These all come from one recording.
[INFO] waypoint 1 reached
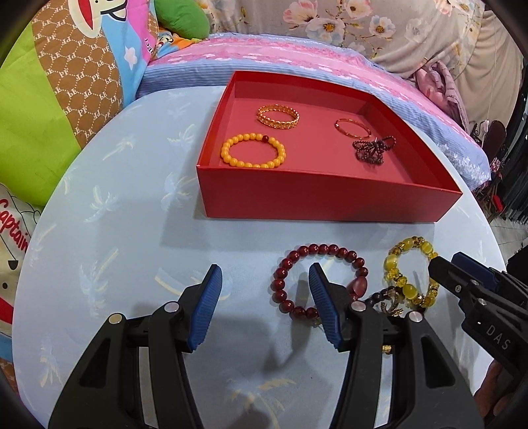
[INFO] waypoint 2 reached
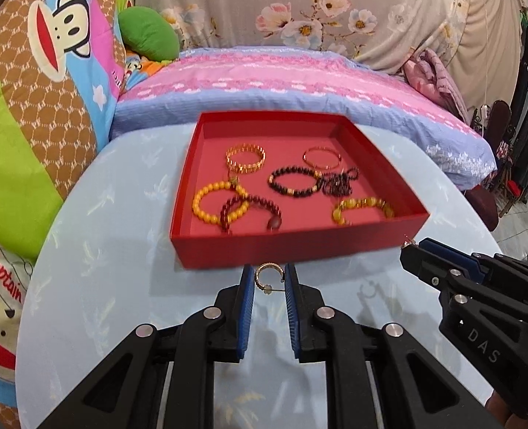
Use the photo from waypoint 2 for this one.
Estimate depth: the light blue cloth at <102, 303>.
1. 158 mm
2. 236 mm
1
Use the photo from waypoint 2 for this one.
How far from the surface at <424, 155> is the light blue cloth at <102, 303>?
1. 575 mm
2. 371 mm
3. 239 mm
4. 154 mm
1
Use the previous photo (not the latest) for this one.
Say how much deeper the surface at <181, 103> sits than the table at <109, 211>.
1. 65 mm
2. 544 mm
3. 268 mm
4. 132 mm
4
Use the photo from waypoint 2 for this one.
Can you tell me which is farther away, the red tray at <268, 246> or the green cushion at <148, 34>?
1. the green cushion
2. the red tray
1
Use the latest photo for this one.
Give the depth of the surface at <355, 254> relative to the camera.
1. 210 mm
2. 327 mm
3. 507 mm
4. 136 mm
1
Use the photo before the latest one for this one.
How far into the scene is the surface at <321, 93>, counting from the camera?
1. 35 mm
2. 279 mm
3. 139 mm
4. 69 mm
2
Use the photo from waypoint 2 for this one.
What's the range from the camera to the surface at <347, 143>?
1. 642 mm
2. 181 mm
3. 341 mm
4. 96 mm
3
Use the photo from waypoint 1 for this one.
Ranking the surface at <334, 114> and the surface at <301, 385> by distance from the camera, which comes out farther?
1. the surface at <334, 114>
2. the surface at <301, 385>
1
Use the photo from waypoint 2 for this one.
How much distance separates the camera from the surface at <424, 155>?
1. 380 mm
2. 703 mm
1
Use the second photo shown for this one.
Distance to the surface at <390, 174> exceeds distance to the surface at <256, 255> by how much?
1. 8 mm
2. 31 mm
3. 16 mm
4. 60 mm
4
